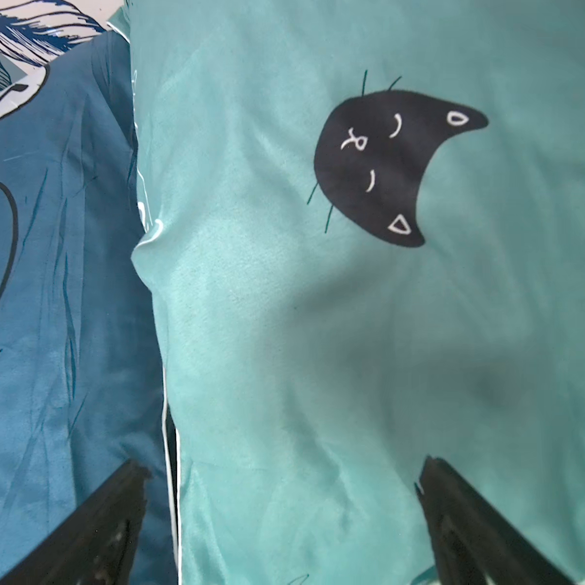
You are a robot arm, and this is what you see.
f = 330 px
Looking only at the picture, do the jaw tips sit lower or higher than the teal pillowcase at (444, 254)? lower
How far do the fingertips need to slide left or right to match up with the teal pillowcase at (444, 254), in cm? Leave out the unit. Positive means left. -6.4
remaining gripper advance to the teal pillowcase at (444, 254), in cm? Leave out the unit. 6.2
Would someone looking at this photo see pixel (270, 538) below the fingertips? yes
